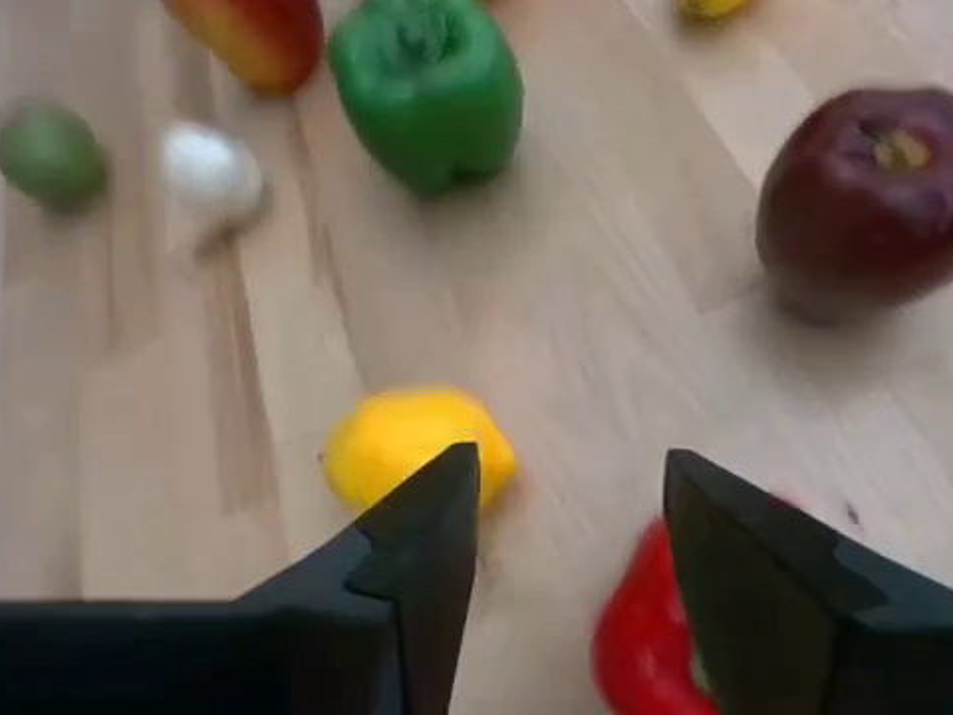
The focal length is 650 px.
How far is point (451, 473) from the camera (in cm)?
9.1
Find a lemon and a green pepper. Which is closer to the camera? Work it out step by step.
Lemon: at (406, 424), depth ≈ 21.6 cm
Green pepper: at (423, 66), depth ≈ 24.8 cm
Compare the depths: 21.6 < 24.8
Closer: lemon
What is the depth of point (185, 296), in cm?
31.9
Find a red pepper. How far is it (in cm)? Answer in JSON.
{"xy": [644, 654], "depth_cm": 14.9}
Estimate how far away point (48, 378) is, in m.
0.316
